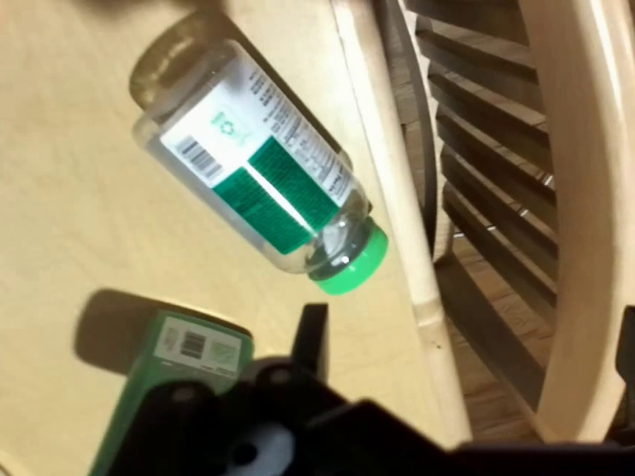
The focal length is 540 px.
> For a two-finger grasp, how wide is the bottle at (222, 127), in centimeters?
7.5 centimeters
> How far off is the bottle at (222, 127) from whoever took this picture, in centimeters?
27.8 centimeters
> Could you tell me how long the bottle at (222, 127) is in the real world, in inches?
7.2 inches
